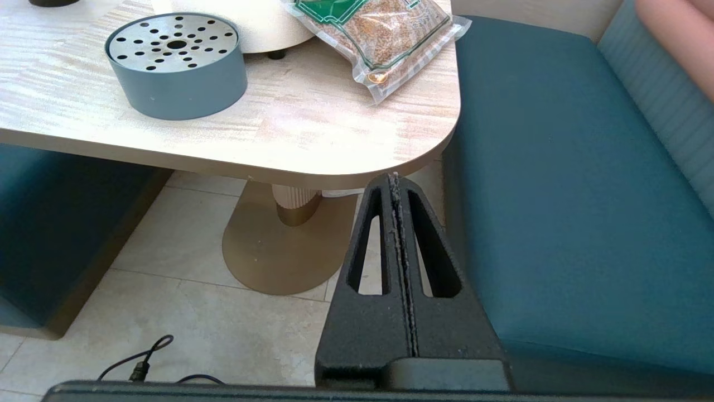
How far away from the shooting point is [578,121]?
782 mm

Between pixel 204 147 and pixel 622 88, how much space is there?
100.8cm

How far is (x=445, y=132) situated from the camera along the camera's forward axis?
341 millimetres

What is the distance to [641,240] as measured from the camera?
1.951 feet

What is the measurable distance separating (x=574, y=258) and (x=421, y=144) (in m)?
0.400

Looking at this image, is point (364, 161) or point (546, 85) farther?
point (546, 85)

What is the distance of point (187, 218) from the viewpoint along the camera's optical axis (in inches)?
43.98

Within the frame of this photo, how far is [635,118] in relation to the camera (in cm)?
80.4

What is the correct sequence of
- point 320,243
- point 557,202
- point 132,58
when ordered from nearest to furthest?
point 132,58 < point 557,202 < point 320,243

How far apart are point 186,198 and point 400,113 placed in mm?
1003

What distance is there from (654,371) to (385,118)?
519 mm

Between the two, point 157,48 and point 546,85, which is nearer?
point 157,48

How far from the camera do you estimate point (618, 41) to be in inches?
37.93

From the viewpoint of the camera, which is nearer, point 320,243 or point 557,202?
point 557,202

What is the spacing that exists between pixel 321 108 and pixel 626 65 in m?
0.966

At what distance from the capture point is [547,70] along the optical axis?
0.908 metres

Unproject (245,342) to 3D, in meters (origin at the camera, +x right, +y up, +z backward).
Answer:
(-0.281, -0.349, -0.890)

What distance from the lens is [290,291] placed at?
38.49 inches

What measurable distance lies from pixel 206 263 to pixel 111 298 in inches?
9.47

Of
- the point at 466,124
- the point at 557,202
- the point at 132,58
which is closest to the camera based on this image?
the point at 132,58

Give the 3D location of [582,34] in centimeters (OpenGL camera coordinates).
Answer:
(66.8, 50.1, -106.3)

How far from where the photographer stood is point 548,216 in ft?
2.026

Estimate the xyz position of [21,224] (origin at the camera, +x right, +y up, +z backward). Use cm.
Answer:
(-64.7, -4.3, -68.2)
